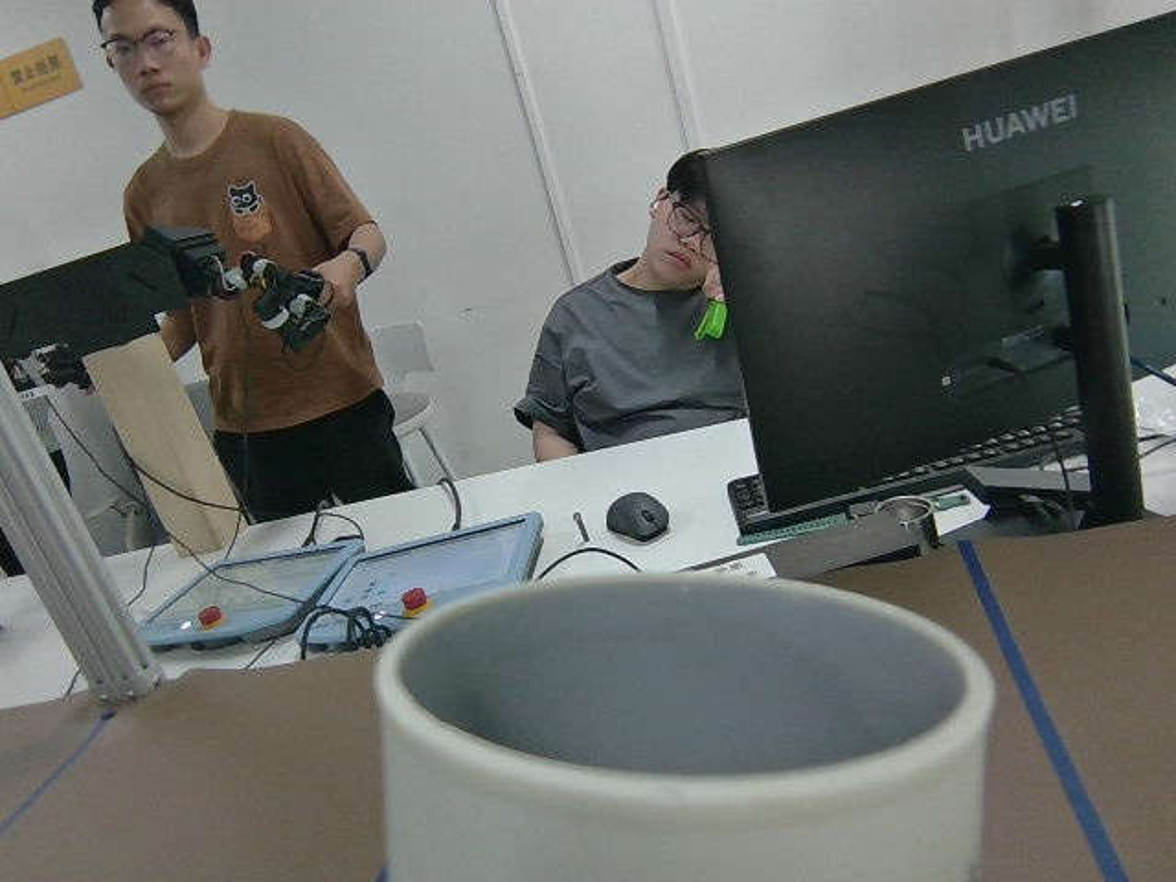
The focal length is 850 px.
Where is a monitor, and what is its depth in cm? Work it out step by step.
Location: (895, 285)
Edges: (920, 89), (1021, 425)
Apparent span = sqrt((1021 - 920)^2 + (425 - 89)^2) = 351 px
Physical span ≈ 31.2 cm
Distance from the camera = focal length * physical span / apparent span = 850 * 31.2 / 351 = 75.6 cm
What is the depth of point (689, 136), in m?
2.393
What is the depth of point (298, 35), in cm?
243.7
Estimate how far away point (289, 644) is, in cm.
110.1
